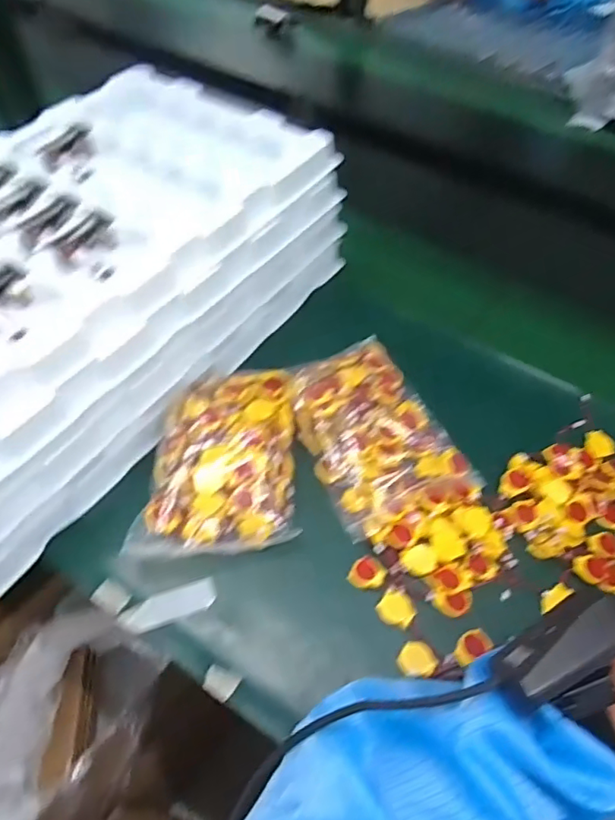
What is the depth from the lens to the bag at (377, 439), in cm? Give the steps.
Edge pixels: (362, 340), (455, 505)
True size parallel to the image plane: about 15.1 cm
Apparent size = sqrt((455 - 362)^2 + (505 - 340)^2) = 189 px
Focal length: about 550 px
Depth = focal length * true size / apparent size = 550 * 15.1 / 189 = 43.9 cm
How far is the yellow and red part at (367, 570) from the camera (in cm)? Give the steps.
Edge pixels: (347, 574), (387, 574)
True size parallel to the image plane: about 2.8 cm
Apparent size = 387 - 347 = 40 px
Depth = focal length * true size / apparent size = 550 * 2.8 / 40 = 38.5 cm
